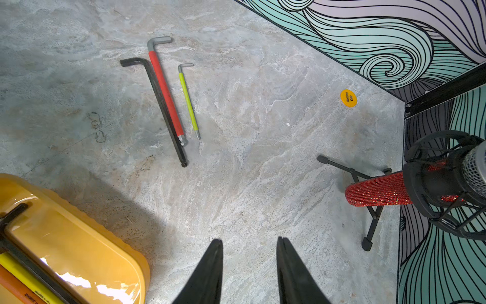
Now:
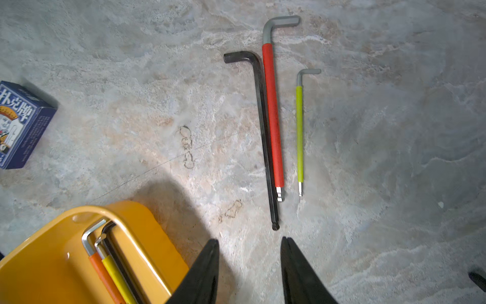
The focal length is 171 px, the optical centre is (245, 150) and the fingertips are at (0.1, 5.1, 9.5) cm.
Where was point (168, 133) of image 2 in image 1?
[77, 120]
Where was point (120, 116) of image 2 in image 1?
[23, 115]
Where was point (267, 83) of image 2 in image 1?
[157, 74]
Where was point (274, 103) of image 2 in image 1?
[165, 85]
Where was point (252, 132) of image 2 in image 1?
[153, 106]
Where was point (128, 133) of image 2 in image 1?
[34, 127]
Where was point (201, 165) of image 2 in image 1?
[113, 137]
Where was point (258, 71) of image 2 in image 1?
[149, 68]
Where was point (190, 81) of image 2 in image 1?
[94, 81]
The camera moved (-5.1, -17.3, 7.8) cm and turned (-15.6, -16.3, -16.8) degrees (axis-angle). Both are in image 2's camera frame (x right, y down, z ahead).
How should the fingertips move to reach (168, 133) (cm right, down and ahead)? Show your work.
Same point in image 1: (77, 120)
Lens distortion: small
Without the rotation = (77, 120) rotated by (15.6, 16.3, 16.8) degrees = (160, 42)
Shift in y = 42 - 133 = -91 px
Pixels from centre = 42 - 150 = -108 px
Depth = (focal length * move down - pixels from centre * move ahead) / shift = (171 * (-17.3) - (-108) * 7.8) / (-91) = (-2958.3 - (-842.4)) / (-91) = -2115.9 / (-91) = 23.3 cm
Right of the camera ≈ -10.5 cm
Down from the camera ≈ -2.1 cm
Offset = (right, down, depth) - fingertips = (-10.5, -2.1, 23.3) - (0.1, 5.1, 9.5) = (-10.6, -7.2, 13.8) cm
Between the fingers? no
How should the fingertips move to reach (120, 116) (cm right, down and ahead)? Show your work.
Same point in image 1: (23, 115)
Lens distortion: small
Without the rotation = (23, 115) rotated by (15.6, 16.3, 16.8) degrees = (123, 29)
Shift in y = 29 - 116 = -87 px
Pixels from centre = 29 - 150 = -121 px
Depth = (focal length * move down - pixels from centre * move ahead) / shift = (171 * (-17.3) - (-121) * 7.8) / (-87) = (-2958.3 - (-943.8)) / (-87) = -2014.5 / (-87) = 23.2 cm
Right of the camera ≈ -17.1 cm
Down from the camera ≈ -4.4 cm
Offset = (right, down, depth) - fingertips = (-17.1, -4.4, 23.2) - (0.1, 5.1, 9.5) = (-17.2, -9.5, 13.7) cm
Between the fingers? no
